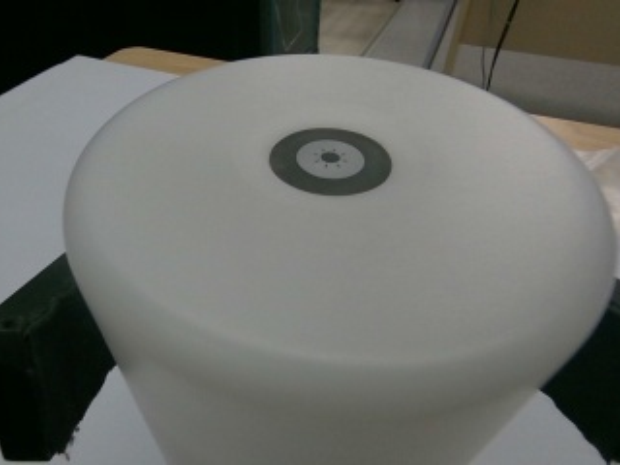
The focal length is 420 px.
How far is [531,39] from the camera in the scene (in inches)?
53.26

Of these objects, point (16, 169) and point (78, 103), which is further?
point (78, 103)

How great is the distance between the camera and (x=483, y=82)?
5.114 ft

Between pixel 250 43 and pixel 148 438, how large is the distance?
1.390 m

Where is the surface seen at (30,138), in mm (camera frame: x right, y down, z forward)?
(-240, -81, 341)

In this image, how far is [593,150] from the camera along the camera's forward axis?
373mm

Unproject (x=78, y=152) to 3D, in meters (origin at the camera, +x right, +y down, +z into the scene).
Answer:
(-0.188, -0.066, 0.328)

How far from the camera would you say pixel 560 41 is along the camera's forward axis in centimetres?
131.5

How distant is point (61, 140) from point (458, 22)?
1457 mm

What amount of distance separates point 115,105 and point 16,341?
382 millimetres

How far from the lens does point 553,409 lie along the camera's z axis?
0.197 m

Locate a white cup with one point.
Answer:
(341, 262)

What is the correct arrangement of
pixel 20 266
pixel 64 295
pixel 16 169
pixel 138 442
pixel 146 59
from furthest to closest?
pixel 146 59, pixel 16 169, pixel 20 266, pixel 138 442, pixel 64 295

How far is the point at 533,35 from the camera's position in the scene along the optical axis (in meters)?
1.341

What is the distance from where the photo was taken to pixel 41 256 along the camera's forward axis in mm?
246

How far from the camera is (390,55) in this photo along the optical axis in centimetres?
210.1

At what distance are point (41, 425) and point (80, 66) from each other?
1.607 feet

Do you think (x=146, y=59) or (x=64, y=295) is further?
(x=146, y=59)
